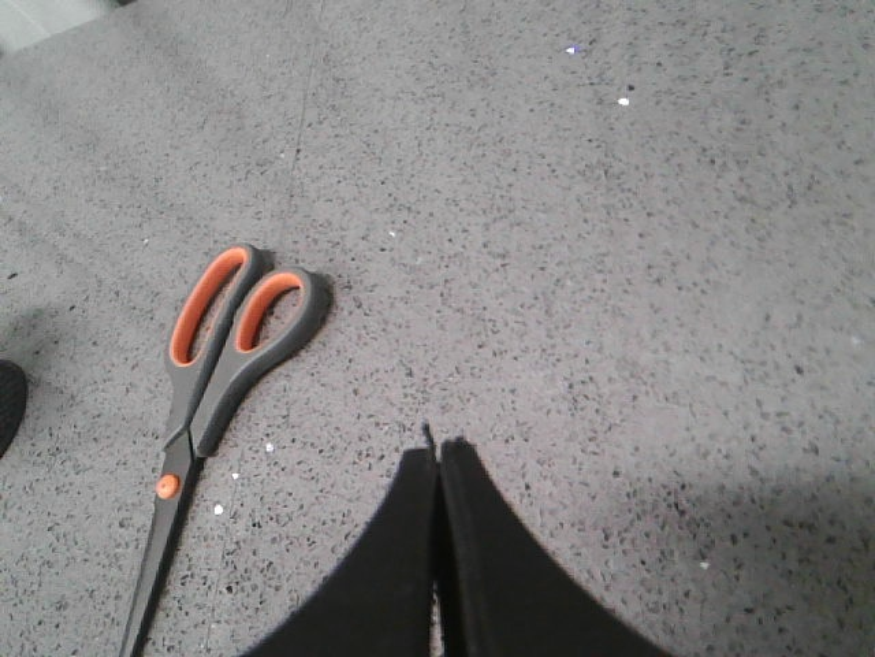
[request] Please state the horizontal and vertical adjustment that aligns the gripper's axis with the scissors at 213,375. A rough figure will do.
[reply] Shift 10 centimeters left and 6 centimeters down.
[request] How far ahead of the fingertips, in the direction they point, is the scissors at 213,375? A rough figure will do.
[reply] I'd say 17 centimeters.
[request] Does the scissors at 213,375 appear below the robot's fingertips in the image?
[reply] No.
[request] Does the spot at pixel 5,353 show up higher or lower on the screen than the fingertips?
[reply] The spot at pixel 5,353 is higher in the picture.
